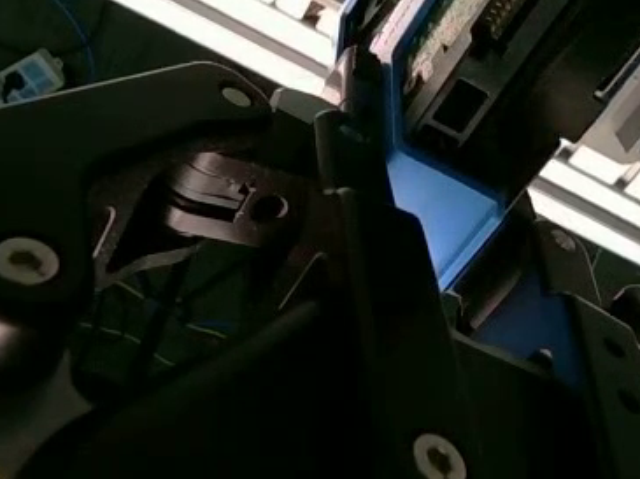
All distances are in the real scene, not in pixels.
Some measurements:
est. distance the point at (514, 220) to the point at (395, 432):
7 cm
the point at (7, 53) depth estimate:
129 cm
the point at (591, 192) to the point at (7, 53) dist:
120 cm
